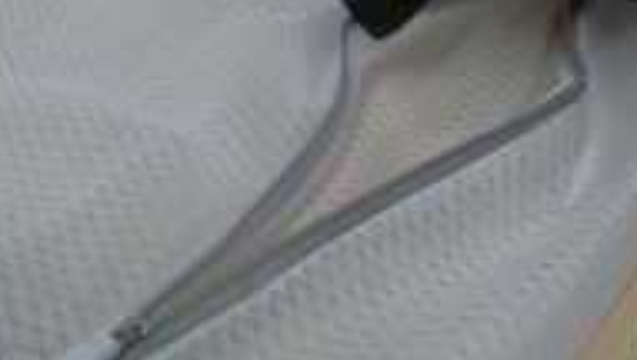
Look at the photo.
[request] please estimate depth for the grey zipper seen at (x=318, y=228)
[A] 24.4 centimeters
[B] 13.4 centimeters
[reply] [A] 24.4 centimeters
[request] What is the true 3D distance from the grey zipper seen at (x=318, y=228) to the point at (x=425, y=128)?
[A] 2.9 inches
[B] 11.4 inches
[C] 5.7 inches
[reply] [A] 2.9 inches
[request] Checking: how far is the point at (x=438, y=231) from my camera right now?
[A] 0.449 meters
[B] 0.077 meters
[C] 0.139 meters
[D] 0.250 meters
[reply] [D] 0.250 meters
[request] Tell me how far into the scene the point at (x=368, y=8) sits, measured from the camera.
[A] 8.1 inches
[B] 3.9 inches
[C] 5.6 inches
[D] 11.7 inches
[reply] [D] 11.7 inches
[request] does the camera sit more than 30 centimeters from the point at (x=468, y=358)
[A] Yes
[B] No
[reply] [B] No
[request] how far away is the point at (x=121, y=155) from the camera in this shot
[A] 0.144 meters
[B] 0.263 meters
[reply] [B] 0.263 meters
